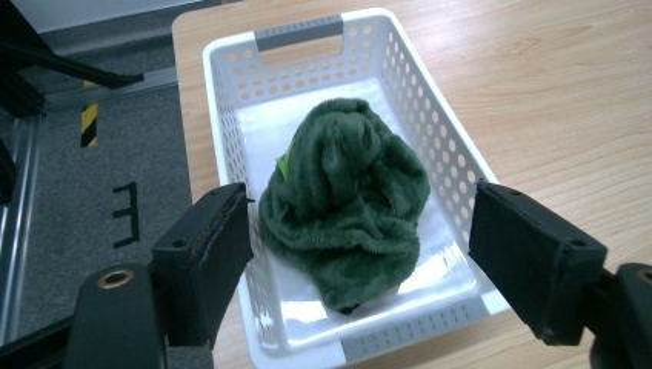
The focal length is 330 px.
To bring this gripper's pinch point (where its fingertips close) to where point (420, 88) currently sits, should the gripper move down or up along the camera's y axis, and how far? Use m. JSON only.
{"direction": "up", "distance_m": 0.086}

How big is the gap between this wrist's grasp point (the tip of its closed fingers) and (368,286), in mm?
116

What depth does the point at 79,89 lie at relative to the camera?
1.183 meters

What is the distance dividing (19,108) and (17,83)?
0.268 feet

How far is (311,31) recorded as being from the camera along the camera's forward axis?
0.979 feet

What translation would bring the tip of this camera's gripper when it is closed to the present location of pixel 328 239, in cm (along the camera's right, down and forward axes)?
(-0.8, 2.6, 9.4)

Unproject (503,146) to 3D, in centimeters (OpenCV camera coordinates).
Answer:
(17.0, -3.6, 31.8)

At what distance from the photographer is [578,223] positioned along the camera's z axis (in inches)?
11.00

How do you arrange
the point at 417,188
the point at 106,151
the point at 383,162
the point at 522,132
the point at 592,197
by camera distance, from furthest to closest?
the point at 106,151
the point at 522,132
the point at 592,197
the point at 383,162
the point at 417,188

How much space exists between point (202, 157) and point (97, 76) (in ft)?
3.542

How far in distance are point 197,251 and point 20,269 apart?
115.6 centimetres

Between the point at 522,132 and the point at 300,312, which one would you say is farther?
the point at 522,132

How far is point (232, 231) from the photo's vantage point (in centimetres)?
8.7

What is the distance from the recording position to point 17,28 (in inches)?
39.98

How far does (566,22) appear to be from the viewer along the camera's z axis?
1.322ft

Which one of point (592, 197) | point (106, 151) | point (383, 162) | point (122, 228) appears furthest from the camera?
point (106, 151)

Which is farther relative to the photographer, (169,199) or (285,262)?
(169,199)

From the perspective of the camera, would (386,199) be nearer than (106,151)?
Yes

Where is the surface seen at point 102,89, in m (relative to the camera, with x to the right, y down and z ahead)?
(-0.802, -0.339, 1.184)

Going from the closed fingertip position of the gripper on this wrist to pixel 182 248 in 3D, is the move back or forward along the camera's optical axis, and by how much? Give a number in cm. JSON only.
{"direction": "back", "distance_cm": 4.8}

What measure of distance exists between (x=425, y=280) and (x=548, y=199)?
0.451 ft

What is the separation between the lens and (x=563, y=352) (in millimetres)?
234

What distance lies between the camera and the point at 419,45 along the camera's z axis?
1.278 feet

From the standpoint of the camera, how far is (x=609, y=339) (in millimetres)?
61

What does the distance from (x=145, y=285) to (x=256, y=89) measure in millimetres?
294

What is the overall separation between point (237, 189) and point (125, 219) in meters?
1.025

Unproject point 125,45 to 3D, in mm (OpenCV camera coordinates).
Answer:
(-791, -549, 1303)
